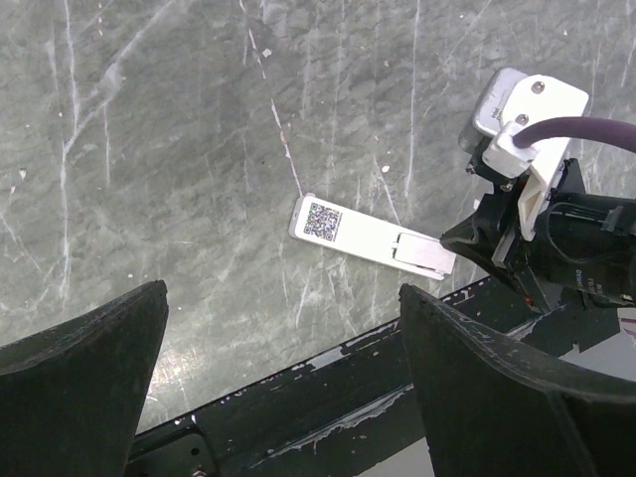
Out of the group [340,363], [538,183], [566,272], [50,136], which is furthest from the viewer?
[340,363]

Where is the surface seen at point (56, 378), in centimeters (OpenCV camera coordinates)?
(-5.1, 2.7, 8.1)

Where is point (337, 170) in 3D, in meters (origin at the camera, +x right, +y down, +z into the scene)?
(0.016, -0.059, 0.375)

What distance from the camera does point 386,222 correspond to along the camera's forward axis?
1.213 ft

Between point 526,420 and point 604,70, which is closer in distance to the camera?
point 526,420

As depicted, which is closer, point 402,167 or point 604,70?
point 402,167

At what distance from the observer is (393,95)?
393mm

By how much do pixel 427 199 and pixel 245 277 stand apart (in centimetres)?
18.6

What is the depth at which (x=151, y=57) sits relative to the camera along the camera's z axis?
0.32 metres

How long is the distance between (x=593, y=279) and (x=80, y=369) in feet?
0.81

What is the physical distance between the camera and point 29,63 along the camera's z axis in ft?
0.95

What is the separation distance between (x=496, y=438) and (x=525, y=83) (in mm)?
188

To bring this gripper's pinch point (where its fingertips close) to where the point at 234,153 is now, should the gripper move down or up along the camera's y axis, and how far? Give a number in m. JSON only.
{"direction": "up", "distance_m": 0.087}

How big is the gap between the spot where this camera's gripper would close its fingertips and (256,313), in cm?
21.2

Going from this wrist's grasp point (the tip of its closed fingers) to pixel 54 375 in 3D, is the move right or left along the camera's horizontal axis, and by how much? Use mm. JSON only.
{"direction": "left", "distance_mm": 38}

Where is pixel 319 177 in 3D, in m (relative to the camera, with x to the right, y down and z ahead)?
(0.001, -0.052, 0.369)

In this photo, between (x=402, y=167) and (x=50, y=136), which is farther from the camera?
(x=402, y=167)

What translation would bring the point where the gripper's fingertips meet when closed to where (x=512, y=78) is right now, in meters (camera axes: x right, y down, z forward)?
(0.109, -0.098, 0.068)

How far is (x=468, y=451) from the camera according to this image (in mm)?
89

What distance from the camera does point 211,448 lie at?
0.34m

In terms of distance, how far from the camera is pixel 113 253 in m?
0.31

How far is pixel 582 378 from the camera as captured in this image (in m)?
0.07

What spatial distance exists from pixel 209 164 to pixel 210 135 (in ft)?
0.07

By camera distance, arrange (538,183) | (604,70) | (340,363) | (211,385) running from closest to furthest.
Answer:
(538,183) → (211,385) → (340,363) → (604,70)

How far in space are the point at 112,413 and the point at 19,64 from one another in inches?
11.50

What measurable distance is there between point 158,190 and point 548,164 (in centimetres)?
25.8

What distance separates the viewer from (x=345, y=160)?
1.238 ft
